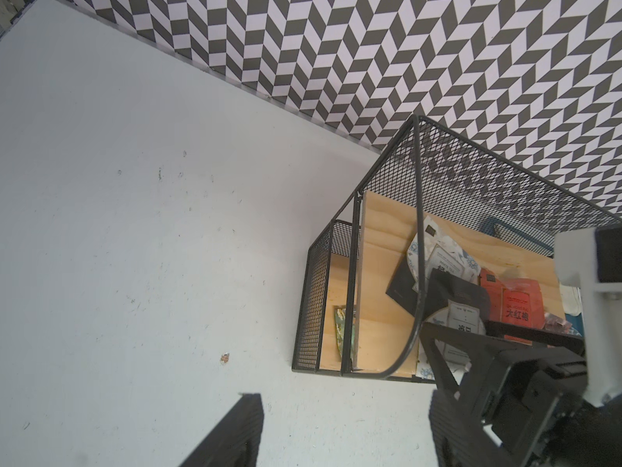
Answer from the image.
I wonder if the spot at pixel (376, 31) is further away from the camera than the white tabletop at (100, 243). yes
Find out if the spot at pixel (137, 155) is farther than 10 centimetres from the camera yes
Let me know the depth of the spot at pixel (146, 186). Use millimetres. 347 millimetres
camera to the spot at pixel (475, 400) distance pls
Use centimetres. 14.3 centimetres
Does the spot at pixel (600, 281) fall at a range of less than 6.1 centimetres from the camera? no
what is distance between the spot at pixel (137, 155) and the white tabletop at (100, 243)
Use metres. 0.114 metres
